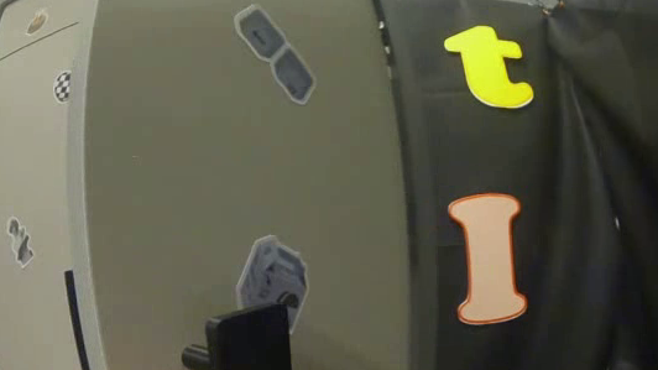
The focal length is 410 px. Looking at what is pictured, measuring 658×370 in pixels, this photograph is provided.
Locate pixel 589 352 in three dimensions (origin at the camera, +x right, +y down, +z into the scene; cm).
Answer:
(53.7, 32.1, 59.9)

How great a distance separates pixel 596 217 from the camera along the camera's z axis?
0.629 m

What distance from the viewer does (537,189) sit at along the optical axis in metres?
0.647

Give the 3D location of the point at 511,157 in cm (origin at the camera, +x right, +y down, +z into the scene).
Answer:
(32.1, -7.2, 65.4)

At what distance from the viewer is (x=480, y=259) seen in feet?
2.057

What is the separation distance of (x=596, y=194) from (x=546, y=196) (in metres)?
0.120

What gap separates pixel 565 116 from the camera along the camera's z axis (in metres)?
0.666

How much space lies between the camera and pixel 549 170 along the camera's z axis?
0.653m

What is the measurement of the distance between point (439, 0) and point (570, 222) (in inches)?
20.99

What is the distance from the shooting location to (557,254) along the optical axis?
0.630 meters

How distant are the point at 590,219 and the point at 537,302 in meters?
0.208

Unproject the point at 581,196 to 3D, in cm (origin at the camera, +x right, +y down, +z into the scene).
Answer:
(47.5, -1.2, 64.0)

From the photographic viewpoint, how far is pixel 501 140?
65.7 centimetres

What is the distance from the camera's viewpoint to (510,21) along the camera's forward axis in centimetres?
70.2

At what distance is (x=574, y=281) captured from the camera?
62.1 cm
